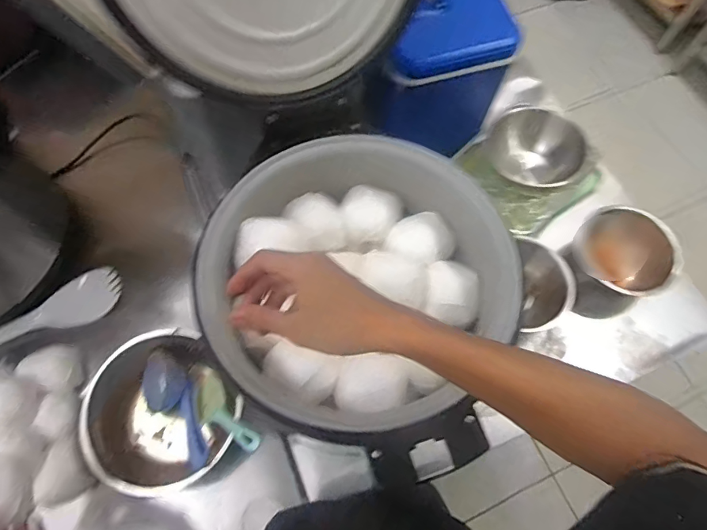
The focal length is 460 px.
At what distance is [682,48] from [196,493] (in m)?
2.554

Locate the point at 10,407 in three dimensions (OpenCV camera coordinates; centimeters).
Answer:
(-52.3, 21.6, 69.6)

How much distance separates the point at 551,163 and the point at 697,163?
1652 millimetres

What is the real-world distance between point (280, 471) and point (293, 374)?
0.304 metres

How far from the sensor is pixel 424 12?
0.752 meters

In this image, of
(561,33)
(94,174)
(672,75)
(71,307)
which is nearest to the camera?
(71,307)

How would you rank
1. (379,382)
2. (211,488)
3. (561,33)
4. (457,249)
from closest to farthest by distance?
(379,382), (457,249), (211,488), (561,33)

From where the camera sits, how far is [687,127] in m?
2.076

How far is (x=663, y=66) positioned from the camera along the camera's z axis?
209.4 centimetres

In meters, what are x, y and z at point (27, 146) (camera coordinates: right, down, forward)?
(-0.776, -0.284, 1.088)

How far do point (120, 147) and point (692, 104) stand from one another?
92.33 inches

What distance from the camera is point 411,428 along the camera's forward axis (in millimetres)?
454

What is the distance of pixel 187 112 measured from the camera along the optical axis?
95.0 cm

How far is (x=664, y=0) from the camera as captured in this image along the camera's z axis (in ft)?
6.866

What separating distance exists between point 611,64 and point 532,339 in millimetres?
2040

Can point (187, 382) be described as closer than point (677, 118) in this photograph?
Yes

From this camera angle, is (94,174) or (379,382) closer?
(379,382)

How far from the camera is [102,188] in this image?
0.947m

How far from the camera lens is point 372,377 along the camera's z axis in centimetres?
54.7

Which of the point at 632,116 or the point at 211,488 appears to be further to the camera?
the point at 632,116

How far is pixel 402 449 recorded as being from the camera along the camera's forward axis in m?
0.452

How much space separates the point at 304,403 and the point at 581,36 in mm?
2478

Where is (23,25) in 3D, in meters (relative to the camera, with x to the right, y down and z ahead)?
(-0.762, -0.552, 1.053)
